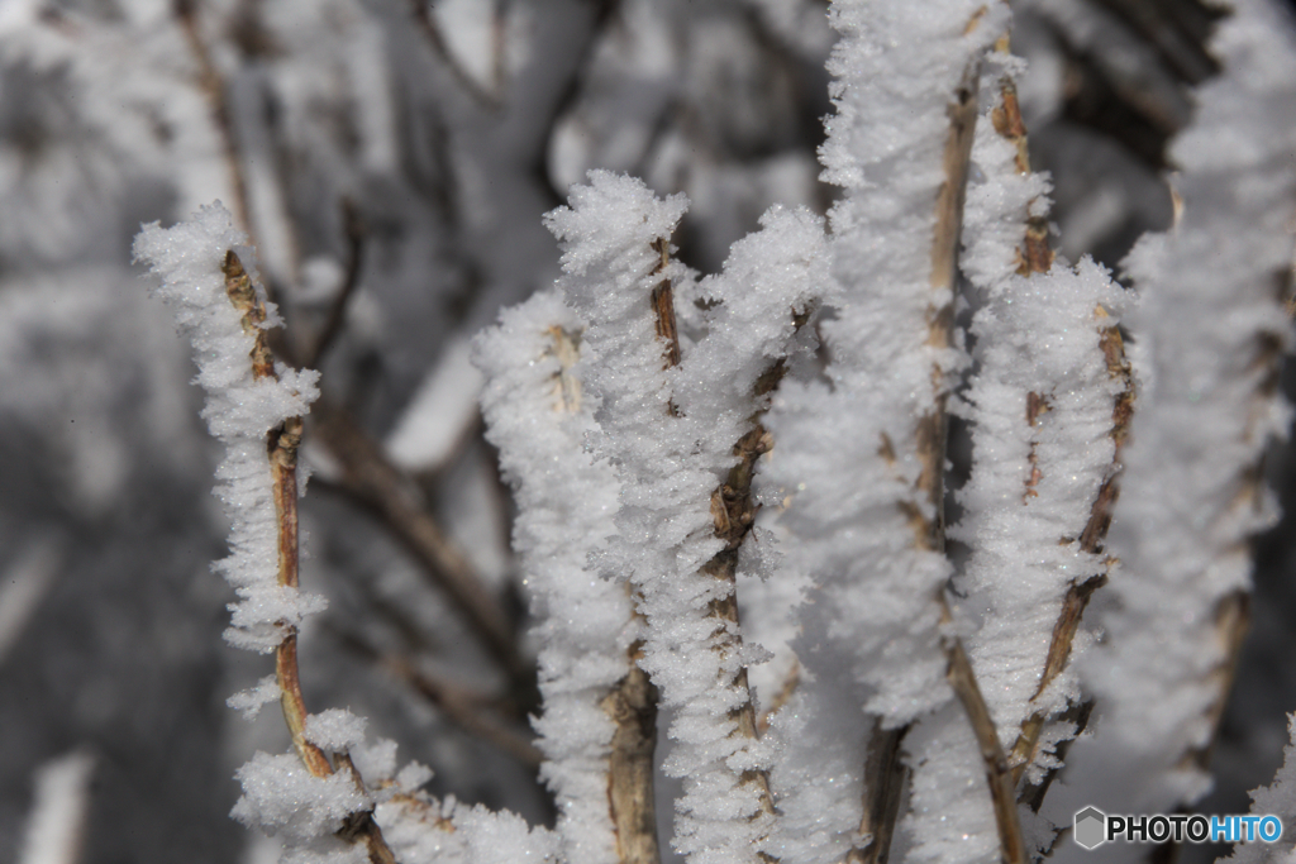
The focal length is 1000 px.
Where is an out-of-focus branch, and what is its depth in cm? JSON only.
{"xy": [419, 531], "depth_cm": 19.8}
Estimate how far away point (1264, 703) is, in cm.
23.9
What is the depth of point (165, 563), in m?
0.222
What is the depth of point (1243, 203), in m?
0.042
